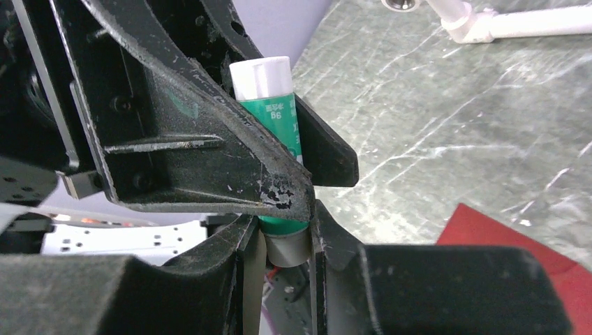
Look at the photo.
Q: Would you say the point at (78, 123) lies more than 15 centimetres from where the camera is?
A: no
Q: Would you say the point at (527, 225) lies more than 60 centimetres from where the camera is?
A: no
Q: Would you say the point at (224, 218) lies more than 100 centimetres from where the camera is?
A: no
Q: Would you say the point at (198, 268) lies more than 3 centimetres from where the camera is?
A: yes
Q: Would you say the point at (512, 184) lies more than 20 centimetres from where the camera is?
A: yes
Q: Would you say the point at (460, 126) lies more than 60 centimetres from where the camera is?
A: no
